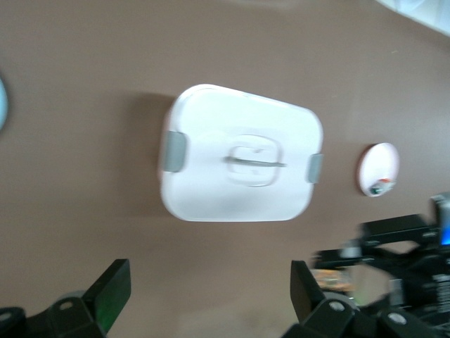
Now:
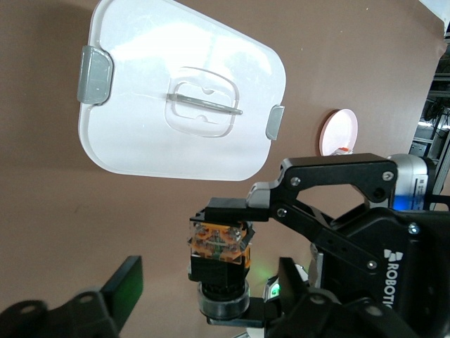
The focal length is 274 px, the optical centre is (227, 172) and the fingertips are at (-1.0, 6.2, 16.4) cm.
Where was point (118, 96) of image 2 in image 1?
[191, 163]
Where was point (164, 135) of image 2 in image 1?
[224, 189]
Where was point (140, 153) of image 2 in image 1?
[206, 205]
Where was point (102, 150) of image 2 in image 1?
[179, 205]
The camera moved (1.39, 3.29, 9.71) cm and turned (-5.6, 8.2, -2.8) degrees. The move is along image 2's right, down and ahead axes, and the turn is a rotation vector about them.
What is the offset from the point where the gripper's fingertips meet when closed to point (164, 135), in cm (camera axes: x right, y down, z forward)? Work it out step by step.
In image 1: (224, 189)
Lens distortion: small
With the camera's turn undone = (224, 189) rotated by (5.6, -8.2, 2.8) degrees = (184, 161)
Parallax in y = 161 - 135 = 26 px
Pixels from centre = 161 - 172 = -11 px
Depth = (focal length * move down - pixels from centre * move ahead) / parallax = (274 * 3.29 - (-11) * 9.71) / 26 = (901.46 - (-106.81)) / 26 = 1008.27 / 26 = 38.8 cm
Right of the camera = (x - centre x) * depth / focal length = (164 - 227) * 38.8 / 274 = -8.9 cm
Down from the camera = (y - centre y) * depth / focal length = (135 - 172) * 38.8 / 274 = -5.2 cm
From the fingertips = (right, down, depth) - fingertips = (-8.9, -5.2, 38.8) - (-1.0, 6.2, 16.4) = (-7.9, -11.4, 22.4) cm
Between the fingers? no
